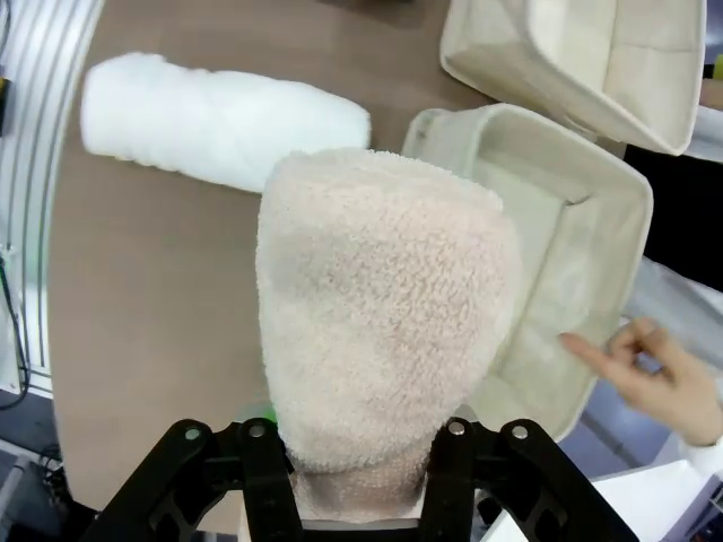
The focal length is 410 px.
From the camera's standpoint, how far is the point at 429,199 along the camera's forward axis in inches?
3.23

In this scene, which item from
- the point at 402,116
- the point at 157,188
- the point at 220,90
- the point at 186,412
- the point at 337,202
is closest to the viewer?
the point at 337,202

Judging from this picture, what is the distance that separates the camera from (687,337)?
473 millimetres

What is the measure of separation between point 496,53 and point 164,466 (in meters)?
0.312

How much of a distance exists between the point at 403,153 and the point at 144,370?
13.17 inches

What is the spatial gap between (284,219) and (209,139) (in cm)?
20.5

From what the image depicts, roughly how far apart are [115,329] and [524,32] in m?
0.429

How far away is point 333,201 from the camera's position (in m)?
0.081

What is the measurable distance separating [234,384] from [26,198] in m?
0.381

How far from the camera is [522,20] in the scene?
0.220 metres

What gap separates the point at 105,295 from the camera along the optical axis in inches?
13.22

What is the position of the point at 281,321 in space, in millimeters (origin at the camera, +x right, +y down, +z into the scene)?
(-19, 10, 95)

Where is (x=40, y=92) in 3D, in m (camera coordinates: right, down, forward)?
(-0.416, -0.241, 0.365)

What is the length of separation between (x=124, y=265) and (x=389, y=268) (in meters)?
0.336

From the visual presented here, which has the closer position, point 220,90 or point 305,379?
point 305,379

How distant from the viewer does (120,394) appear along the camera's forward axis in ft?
1.208

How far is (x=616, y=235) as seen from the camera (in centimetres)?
36.6

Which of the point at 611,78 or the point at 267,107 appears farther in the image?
the point at 611,78

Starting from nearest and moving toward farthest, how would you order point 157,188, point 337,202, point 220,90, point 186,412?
point 337,202 → point 220,90 → point 157,188 → point 186,412

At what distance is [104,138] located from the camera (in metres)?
0.236

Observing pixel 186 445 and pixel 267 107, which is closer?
pixel 186 445

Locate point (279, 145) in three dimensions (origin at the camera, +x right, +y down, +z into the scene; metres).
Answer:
(-0.057, -0.091, 0.265)

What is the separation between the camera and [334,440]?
98 mm
